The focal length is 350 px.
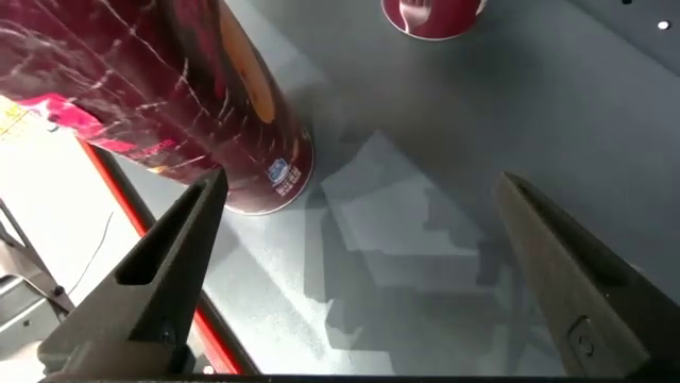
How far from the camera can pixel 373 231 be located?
20.9cm

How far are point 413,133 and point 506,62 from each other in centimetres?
8.0

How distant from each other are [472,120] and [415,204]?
0.218 feet

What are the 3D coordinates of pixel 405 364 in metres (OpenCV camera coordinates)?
(0.037, 0.094, 0.187)

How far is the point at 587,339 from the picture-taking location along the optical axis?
0.255ft

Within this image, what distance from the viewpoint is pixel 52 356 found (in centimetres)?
6.2

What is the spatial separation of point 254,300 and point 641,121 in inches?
10.22

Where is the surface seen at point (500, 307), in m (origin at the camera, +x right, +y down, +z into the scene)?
(0.091, 0.064, 0.190)

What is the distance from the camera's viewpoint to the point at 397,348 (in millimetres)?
190

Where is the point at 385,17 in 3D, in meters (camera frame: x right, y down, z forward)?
(0.035, -0.126, 0.251)

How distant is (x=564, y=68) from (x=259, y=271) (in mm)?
235

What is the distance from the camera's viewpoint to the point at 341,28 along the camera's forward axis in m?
0.252

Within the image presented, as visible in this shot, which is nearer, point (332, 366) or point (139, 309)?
point (139, 309)

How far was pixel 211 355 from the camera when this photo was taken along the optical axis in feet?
0.657

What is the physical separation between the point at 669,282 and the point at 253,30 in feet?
1.004

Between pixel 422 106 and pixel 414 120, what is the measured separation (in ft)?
0.036

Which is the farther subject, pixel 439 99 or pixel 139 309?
pixel 439 99

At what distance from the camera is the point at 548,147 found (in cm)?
21.1

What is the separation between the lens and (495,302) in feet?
0.626

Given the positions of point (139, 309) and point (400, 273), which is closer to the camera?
point (139, 309)

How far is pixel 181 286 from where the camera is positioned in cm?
8.6
